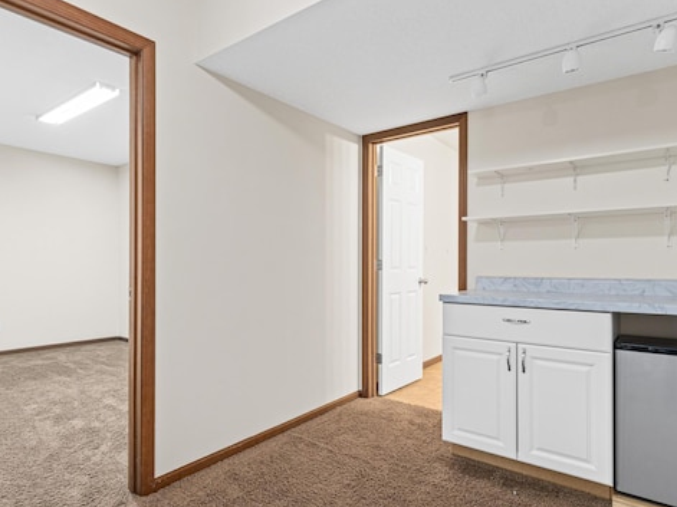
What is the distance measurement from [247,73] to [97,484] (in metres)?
2.24

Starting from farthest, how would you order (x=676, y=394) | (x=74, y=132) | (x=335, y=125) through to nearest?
(x=74, y=132), (x=335, y=125), (x=676, y=394)

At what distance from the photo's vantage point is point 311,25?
1.95 metres

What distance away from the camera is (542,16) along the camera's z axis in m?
1.92

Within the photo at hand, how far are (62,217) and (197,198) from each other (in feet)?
13.2

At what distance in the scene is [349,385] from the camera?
340 centimetres

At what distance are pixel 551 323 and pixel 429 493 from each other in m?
0.98

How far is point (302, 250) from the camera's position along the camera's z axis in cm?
298

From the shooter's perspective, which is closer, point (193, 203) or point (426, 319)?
point (193, 203)

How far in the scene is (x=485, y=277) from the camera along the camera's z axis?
293 centimetres

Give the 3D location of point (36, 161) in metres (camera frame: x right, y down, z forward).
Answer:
(-3.56, -1.08, 4.99)

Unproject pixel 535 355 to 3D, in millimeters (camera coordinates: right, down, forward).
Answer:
(931, 489, 2139)

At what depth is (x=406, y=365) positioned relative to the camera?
3810 mm

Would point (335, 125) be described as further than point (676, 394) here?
Yes

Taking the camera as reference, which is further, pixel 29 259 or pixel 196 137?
pixel 29 259

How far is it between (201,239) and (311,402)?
1.44 meters

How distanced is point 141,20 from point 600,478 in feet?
9.61

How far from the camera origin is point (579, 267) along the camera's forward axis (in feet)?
8.71

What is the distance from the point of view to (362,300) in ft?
11.6

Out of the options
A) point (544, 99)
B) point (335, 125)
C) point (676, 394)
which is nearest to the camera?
point (676, 394)

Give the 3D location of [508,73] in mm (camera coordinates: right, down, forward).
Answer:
(900, -958, 2453)

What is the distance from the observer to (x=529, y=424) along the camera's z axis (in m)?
2.15

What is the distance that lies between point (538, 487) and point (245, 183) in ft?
7.18
